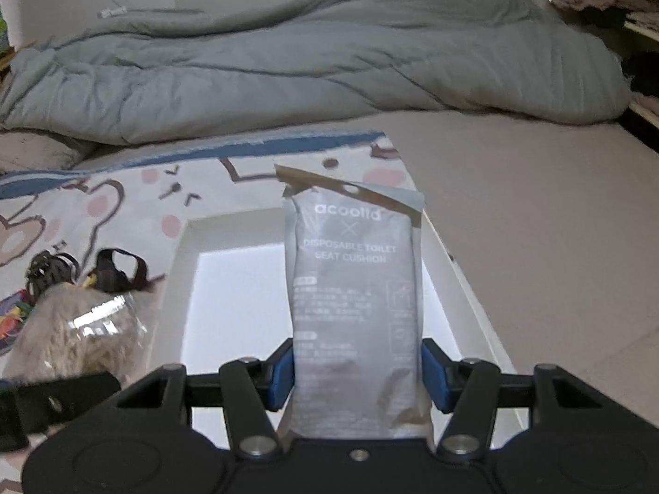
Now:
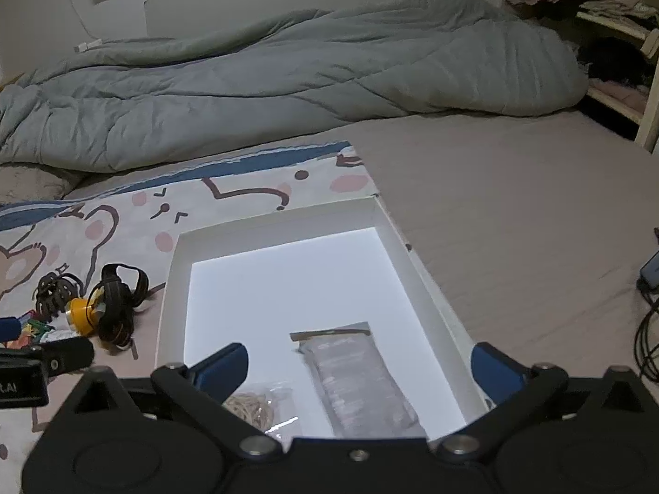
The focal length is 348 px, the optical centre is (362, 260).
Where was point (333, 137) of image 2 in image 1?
[367, 126]
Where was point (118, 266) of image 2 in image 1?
[115, 252]
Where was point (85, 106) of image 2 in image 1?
[101, 74]
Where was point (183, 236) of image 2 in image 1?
[191, 221]
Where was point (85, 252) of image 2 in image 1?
[85, 230]
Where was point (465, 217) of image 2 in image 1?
[507, 227]
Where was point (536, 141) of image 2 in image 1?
[578, 151]
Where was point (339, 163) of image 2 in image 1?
[374, 154]
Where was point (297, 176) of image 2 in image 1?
[326, 164]
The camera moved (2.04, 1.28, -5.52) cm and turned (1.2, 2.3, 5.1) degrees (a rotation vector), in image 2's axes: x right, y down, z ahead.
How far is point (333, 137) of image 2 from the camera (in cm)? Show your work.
Match in image 1: (367, 126)
Lens distortion: too large to triangulate
Depth ≈ 70.8 cm
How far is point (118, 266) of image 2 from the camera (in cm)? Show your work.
Match in image 1: (115, 252)
Lens distortion: too large to triangulate
Depth ≈ 36.5 cm
